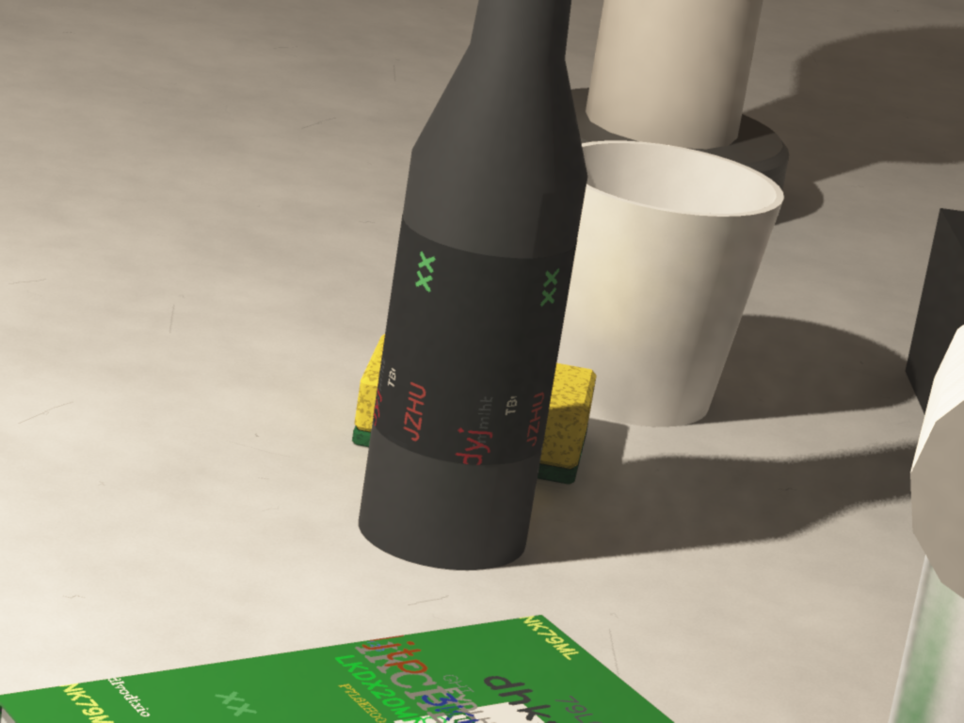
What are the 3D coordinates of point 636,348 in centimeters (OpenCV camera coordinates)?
(6.1, -0.5, 112.9)

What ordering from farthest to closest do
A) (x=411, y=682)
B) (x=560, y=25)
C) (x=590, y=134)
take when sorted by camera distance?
(x=590, y=134) > (x=560, y=25) > (x=411, y=682)

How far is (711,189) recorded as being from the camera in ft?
3.871

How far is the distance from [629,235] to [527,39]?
18.1 centimetres

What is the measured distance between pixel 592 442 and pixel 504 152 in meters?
0.206

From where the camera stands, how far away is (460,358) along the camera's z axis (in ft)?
3.170

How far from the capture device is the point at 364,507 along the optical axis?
100.8 cm

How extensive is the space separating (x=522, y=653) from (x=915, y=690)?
0.606ft

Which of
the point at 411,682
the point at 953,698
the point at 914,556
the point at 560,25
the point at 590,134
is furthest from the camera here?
the point at 590,134

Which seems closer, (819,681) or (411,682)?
(411,682)

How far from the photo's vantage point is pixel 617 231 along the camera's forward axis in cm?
111.0

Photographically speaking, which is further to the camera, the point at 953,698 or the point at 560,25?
the point at 560,25

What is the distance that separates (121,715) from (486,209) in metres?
0.215

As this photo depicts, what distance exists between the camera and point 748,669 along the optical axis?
3.136 ft

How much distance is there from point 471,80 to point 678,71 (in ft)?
1.467

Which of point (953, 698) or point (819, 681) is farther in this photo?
point (819, 681)

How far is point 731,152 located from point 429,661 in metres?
0.554

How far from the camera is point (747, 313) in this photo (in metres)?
1.293

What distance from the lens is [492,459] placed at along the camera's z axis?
982mm

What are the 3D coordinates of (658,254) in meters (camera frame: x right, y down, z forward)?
(0.068, -0.041, 1.109)

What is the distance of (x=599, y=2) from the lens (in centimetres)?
180.4

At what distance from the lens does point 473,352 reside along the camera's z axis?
38.00 inches

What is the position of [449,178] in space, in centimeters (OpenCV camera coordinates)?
(-1.1, -6.0, 94.9)
